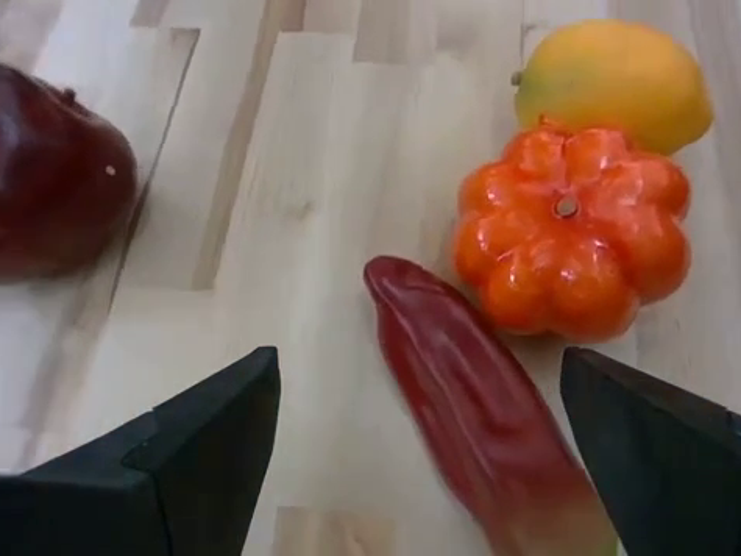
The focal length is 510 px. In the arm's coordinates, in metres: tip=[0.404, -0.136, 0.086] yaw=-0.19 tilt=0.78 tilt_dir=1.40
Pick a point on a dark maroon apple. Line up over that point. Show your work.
Dark maroon apple: pixel (10, 166)
Where the gripper would land: (408, 430)
Gap right in the picture ~ -0.136 m
Gap up in the picture ~ 0.078 m
Picture right, in the arm's axes = (cos(yaw), sin(yaw)) = (cos(-0.19), sin(-0.19)) = (0.982, -0.189)
Picture up, in the arm's axes = (-sin(yaw), cos(yaw)) = (0.189, 0.982)
Move = gap right * picture right + gap up * picture up = -0.136 * (0.982, -0.189) + 0.078 * (0.189, 0.982) = (-0.119, 0.102) m
Goal = tip + move = (0.404, -0.136) + (-0.119, 0.102) = (0.285, -0.034) m
Distance to move = sqrt((-0.119)**2 + 0.102**2) = 0.157 m
Lined up before the move (within 0.02 m)? 0.157 >= 0.02, so no
